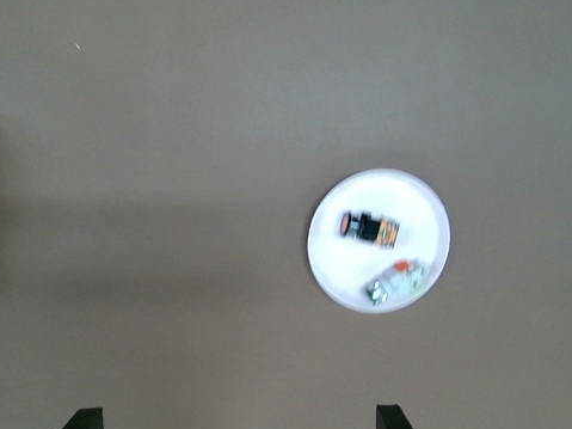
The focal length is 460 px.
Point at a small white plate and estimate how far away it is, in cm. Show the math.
Location: (343, 263)
Endpoints: (379, 170), (379, 312)
Size in pixels = 312 − 170 = 142 px
Actual size ≈ 18.6 cm
Depth = focal length × actual size ÷ size in pixels = 460 × 18.6 ÷ 142 = 60.3 cm
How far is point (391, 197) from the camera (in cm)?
59.5
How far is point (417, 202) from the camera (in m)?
0.597
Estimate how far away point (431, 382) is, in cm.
65.9
